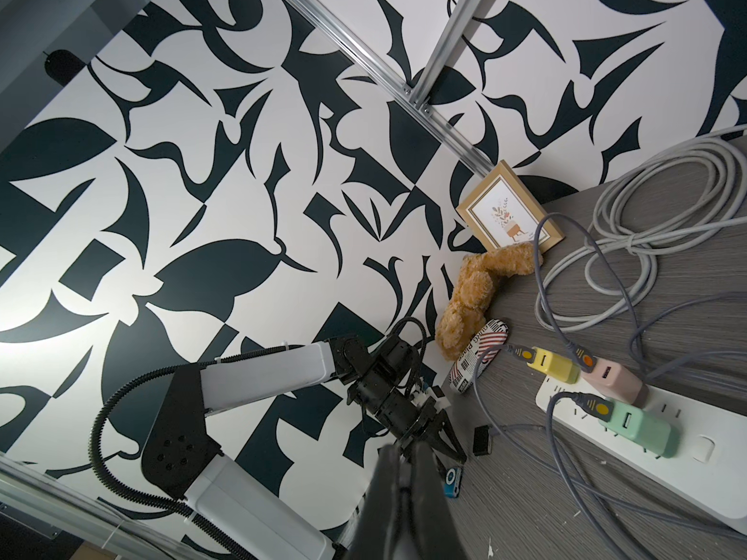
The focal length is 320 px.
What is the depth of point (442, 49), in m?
0.596
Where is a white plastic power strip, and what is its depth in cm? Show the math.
Pixel: (723, 469)
Opposite edges: (659, 483), (708, 404)
Size in pixels = sqrt((708 - 659)^2 + (483 - 404)^2) = 93 px
Actual size: about 7.5 cm
Distance from the camera = focal length * actual size / size in pixels = 320 * 7.5 / 93 = 25.8 cm
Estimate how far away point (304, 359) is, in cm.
48.9
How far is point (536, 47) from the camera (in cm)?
52.6
